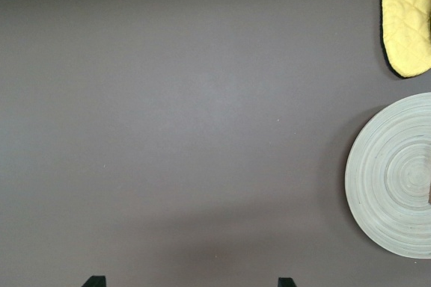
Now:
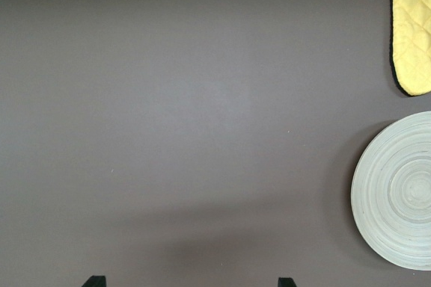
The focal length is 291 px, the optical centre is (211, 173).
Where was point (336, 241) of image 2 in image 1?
[333, 232]
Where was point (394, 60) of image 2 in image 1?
[385, 41]
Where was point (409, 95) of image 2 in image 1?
[402, 77]
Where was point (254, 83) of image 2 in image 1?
[240, 75]
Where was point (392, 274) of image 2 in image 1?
[394, 265]
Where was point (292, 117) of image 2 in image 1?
[281, 108]
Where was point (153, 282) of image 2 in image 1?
[150, 280]
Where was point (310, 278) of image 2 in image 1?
[308, 271]
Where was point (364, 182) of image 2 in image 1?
[359, 171]
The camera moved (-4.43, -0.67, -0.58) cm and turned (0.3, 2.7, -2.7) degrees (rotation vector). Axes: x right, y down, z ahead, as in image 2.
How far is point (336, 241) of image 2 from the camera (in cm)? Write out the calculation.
Match in image 1: (333, 232)
Lens distortion: small
Corrected for the turn = (333, 232) rotated by (-0.3, -2.7, 2.7) degrees = (314, 238)
Parallax in x = 314 − 336 = -22 px
Pixels from centre = 314 − 211 = 103 px
Depth = (focal length × move right − pixels from centre × move ahead) ÷ parallax = (291 × (-4.43) − 103 × (-0.58)) ÷ (-22) = (-1289.13 − (-59.74)) ÷ (-22) = -1229.39 ÷ (-22) = 55.9 cm
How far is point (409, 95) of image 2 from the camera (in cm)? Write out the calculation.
Match in image 1: (402, 77)
Lens distortion: small
Corrected for the turn = (402, 77) rotated by (-0.3, -2.7, 2.7) degrees = (387, 90)
Parallax in x = 387 − 409 = -22 px
Pixels from centre = 387 − 211 = 176 px
Depth = (focal length × move right − pixels from centre × move ahead) ÷ parallax = (291 × (-4.43) − 176 × (-0.58)) ÷ (-22) = (-1289.13 − (-102.08)) ÷ (-22) = -1187.05 ÷ (-22) = 54.0 cm
